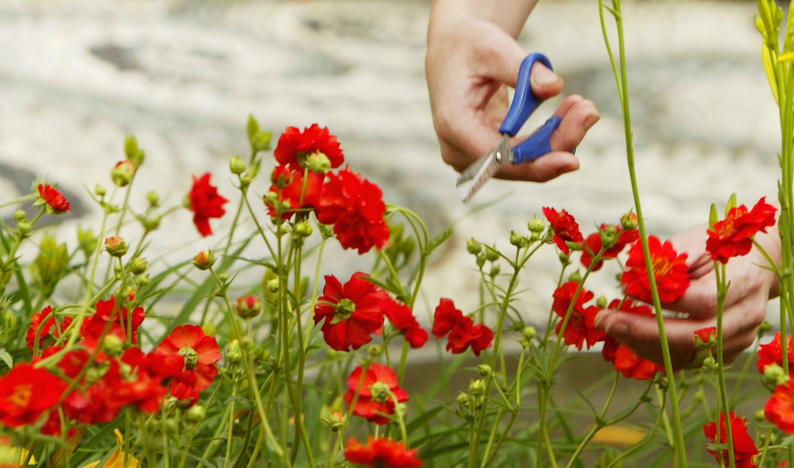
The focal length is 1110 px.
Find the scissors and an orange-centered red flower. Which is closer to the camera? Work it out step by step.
Scissors: pixel (510, 129), depth ≈ 87.9 cm
Orange-centered red flower: pixel (349, 311), depth ≈ 73.5 cm
Compare the depths: 73.5 < 87.9
Closer to the camera: orange-centered red flower
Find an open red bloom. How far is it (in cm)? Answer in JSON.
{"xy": [354, 211], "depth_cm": 69.1}
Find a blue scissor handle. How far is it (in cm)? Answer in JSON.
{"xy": [523, 96], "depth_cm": 87.2}
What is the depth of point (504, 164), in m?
0.881
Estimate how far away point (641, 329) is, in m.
0.782
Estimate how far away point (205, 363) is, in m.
0.740
